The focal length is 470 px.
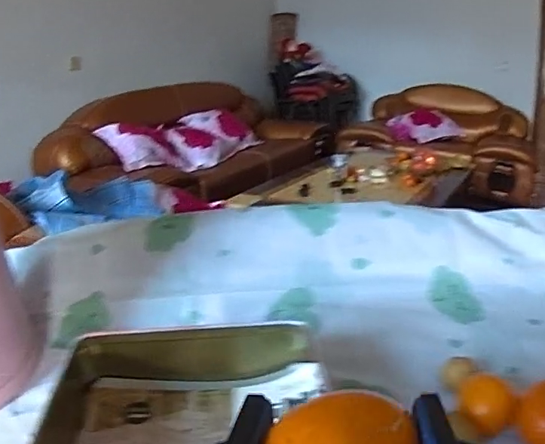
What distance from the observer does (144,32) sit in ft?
10.110

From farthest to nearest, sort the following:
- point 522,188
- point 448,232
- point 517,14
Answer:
point 517,14
point 522,188
point 448,232

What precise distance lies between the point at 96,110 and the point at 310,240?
2.590 m

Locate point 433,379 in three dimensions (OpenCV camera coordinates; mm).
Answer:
(107, 104, 281)

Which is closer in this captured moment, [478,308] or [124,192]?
[478,308]

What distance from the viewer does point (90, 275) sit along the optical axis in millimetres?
387

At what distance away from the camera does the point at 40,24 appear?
2.343 meters

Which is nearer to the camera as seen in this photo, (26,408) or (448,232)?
(26,408)

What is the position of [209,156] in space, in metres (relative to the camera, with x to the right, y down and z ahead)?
(-0.378, -0.389, 2.701)

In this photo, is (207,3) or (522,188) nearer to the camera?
(522,188)

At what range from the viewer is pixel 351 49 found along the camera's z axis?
4.295m

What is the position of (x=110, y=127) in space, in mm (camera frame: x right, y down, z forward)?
(-922, -546, 2468)

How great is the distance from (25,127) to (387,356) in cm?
267.0

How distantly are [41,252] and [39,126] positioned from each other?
246.2 cm

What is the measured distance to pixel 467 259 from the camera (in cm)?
39.6

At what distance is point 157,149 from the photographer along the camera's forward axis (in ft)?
7.960

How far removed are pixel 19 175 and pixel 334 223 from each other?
2.518m

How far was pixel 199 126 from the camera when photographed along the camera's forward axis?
9.703ft

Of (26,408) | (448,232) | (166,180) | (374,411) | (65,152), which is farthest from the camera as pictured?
(65,152)

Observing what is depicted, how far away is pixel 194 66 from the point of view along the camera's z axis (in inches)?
140.84

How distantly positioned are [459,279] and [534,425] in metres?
0.202

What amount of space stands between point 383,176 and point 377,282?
67.31 inches

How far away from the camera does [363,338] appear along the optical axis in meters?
0.332
